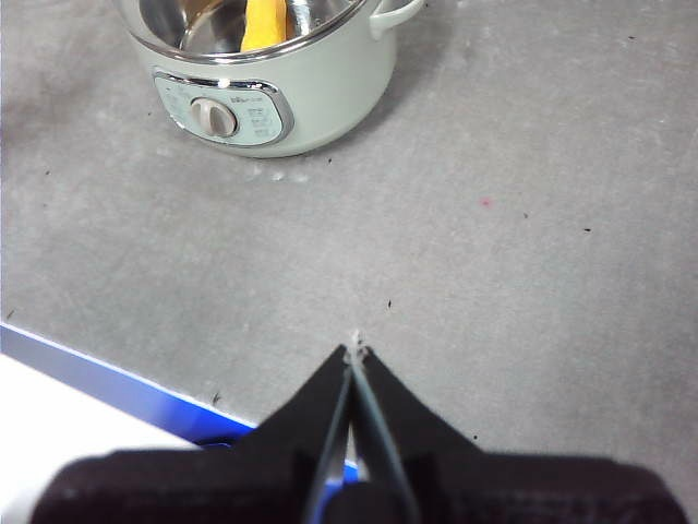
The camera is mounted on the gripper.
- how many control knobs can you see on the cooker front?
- There is one knob on the front panel.
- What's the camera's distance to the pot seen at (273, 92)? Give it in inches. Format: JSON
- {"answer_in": 15.6}
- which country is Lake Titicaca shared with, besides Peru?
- Bolivia
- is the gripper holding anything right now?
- No, the gripper isn't holding anything.
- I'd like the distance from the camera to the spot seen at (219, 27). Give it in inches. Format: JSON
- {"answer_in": 19.9}
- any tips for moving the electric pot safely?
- Make sure it's unplugged and cool, then lift it by its side handles and keep it level.
